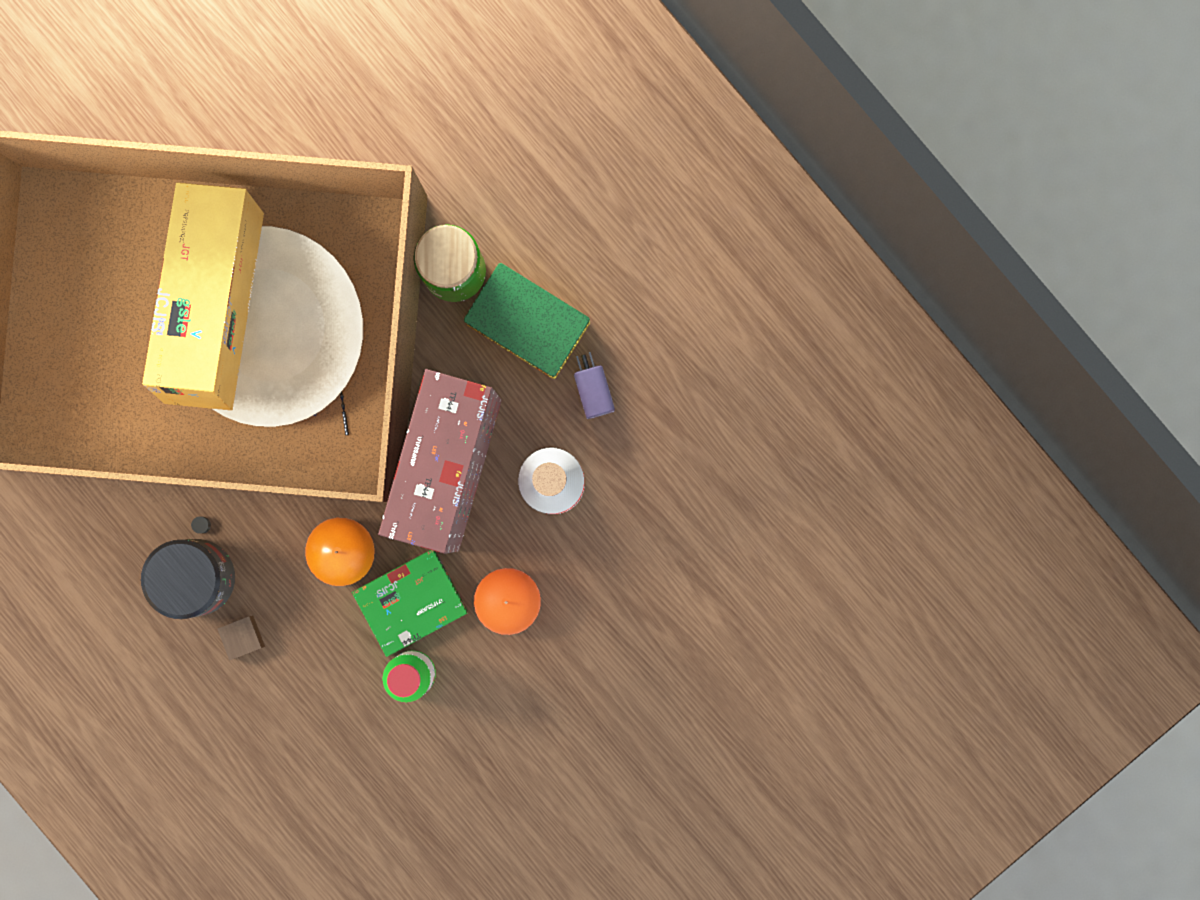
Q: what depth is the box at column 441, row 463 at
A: around 7.8 feet
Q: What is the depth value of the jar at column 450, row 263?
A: around 8.1 feet
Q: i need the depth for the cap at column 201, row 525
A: around 8.5 feet
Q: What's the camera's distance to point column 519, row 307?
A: around 8.5 feet
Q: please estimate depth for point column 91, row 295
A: around 8.6 feet
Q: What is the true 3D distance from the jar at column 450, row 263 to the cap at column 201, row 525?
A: around 1.2 feet
